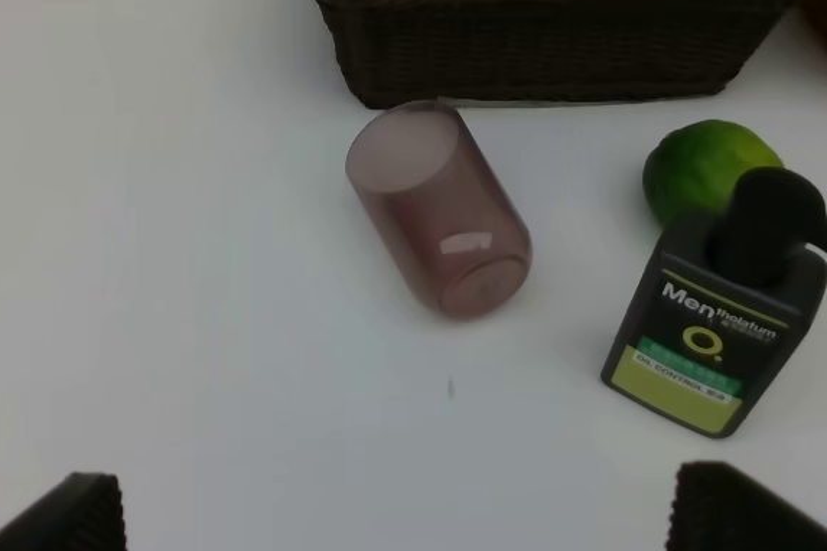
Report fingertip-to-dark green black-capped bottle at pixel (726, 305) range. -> 24.8 cm
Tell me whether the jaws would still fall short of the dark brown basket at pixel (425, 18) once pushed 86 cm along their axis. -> no
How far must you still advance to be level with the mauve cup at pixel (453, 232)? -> 27.7 cm
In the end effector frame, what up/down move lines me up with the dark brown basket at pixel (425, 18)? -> 2.3 cm up
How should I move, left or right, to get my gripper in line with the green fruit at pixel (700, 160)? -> right
